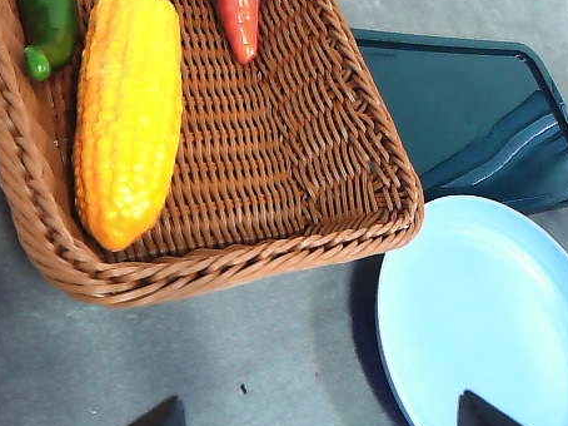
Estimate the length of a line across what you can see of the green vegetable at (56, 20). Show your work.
True size ≈ 2.6 cm
Edges: (23, 26), (77, 17)
Apparent size = √((77 - 23)² + (26 - 17)²) = 55 px
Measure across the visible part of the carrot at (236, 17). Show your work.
True size ≈ 2.3 cm
Edges: (220, 17), (258, 17)
Apparent size = 258 - 220 = 38 px
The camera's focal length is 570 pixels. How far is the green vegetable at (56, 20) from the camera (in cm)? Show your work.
Distance = focal length × true size / apparent size = 570 × 2.6 / 55 = 26.9 cm
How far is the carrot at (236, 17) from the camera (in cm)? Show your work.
Distance = focal length × true size / apparent size = 570 × 2.3 / 38 = 34.5 cm
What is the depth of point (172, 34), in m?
0.290
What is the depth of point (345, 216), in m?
0.330
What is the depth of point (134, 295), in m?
0.226
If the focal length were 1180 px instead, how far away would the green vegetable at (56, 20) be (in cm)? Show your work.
Distance = focal length × true size / apparent size = 1180 × 2.6 / 55 = 55.8 cm
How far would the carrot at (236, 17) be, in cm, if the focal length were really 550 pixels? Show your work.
Distance = focal length × true size / apparent size = 550 × 2.3 / 38 = 33.3 cm
